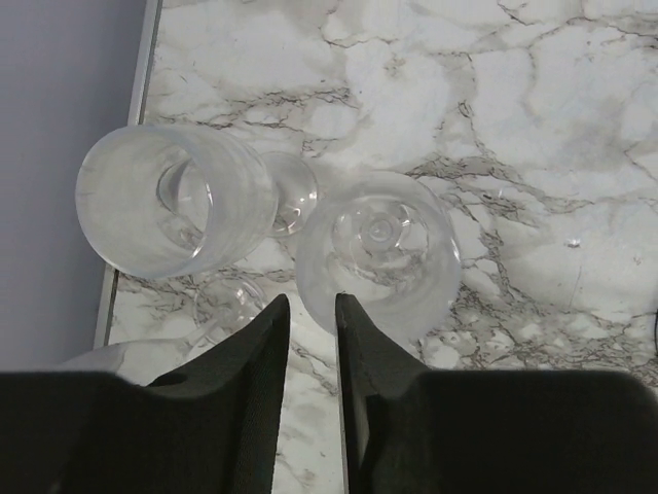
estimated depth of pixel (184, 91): 0.325 m
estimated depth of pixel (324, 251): 0.323 m
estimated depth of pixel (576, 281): 0.300 m
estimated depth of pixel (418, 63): 0.295 m
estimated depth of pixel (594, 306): 0.301 m
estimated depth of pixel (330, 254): 0.322 m
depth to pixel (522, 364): 0.316 m
